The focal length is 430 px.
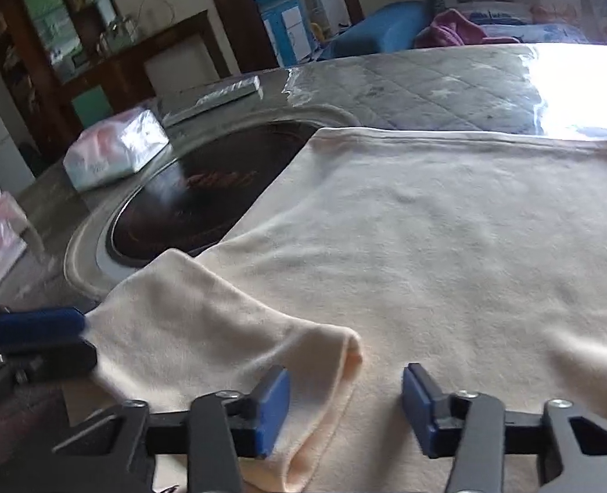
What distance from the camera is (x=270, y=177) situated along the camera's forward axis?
37.0 centimetres

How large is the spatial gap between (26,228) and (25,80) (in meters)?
4.186

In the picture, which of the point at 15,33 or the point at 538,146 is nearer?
the point at 538,146

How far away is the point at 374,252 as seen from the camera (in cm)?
23.3

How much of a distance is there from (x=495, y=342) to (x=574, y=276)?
54 mm

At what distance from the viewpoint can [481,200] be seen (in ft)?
0.779

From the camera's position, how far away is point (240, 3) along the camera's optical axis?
228.3 cm

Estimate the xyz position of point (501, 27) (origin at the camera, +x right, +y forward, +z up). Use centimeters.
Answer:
(70.3, 132.0, 82.1)

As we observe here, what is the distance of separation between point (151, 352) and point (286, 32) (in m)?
3.284

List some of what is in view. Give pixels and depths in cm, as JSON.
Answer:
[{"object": "folded sleeve", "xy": [227, 333], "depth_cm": 20.9}, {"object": "dark round inset", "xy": [169, 211], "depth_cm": 39.0}, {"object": "cream garment", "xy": [460, 241], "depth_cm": 21.7}]

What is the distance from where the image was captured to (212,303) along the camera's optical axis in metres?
0.223

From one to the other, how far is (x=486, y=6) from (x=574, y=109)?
1.443 metres

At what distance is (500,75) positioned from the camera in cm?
39.6

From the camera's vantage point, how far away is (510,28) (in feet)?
4.275

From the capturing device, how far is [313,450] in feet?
0.491

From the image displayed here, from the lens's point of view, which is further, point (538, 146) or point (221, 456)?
point (538, 146)

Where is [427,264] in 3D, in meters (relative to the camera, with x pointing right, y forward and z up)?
(0.062, 0.212, -0.009)

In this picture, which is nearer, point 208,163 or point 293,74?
point 208,163
